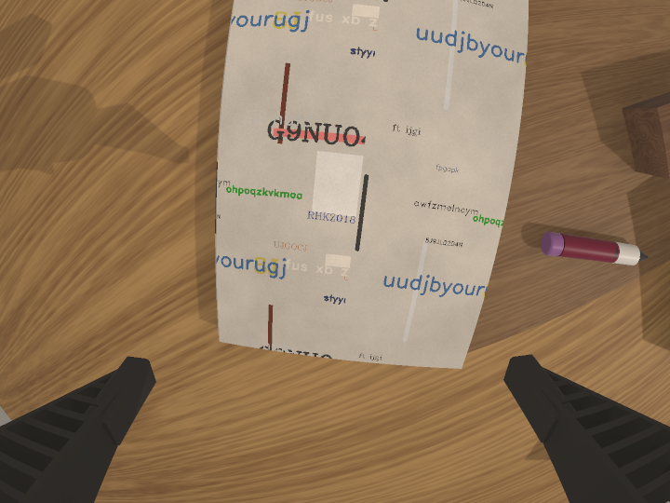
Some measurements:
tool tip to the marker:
7.2 inches
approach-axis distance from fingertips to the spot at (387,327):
3.9 inches
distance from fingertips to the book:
4.3 inches
